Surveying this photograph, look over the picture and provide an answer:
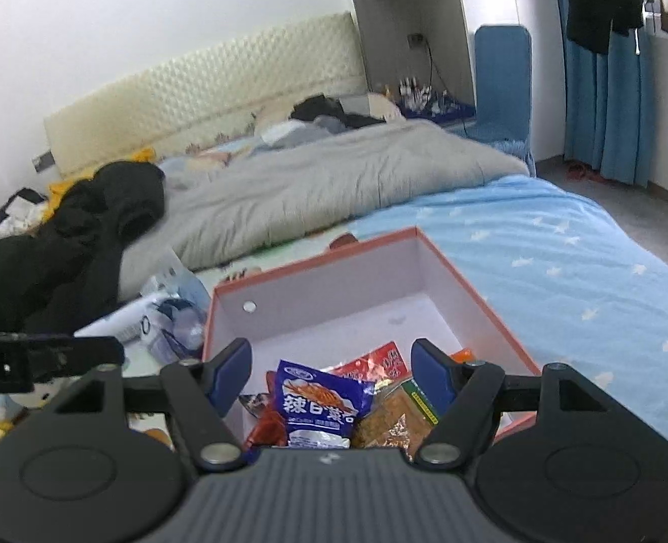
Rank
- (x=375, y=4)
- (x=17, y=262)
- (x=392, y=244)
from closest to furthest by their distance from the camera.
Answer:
(x=392, y=244), (x=17, y=262), (x=375, y=4)

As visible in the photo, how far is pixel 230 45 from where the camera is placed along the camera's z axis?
1623mm

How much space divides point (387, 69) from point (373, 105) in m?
0.502

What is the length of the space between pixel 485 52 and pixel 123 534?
1.903 m

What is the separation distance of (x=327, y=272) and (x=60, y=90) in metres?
2.088

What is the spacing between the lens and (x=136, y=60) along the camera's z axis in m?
1.580

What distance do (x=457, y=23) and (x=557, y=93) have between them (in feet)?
2.575

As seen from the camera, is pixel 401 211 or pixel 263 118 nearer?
pixel 401 211

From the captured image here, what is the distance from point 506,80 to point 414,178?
1050 mm

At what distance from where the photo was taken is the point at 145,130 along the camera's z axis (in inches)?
67.04

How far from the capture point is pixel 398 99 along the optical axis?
191.8 centimetres

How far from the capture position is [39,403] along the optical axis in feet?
1.575

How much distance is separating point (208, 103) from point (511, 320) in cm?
181.0

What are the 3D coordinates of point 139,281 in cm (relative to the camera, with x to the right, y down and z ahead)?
(-41.7, 2.4, 72.9)

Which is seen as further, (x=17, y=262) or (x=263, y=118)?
(x=263, y=118)

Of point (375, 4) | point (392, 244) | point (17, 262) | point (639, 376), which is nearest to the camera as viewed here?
point (639, 376)

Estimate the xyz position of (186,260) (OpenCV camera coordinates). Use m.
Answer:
(-0.316, -0.023, 0.761)

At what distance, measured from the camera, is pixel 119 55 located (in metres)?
1.536

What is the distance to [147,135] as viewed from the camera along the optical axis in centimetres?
171.9

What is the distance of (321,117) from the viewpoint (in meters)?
1.340

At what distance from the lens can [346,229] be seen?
796mm

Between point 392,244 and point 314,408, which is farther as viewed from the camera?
point 392,244

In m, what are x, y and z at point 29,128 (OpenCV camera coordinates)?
(-1.811, -0.827, 1.545)
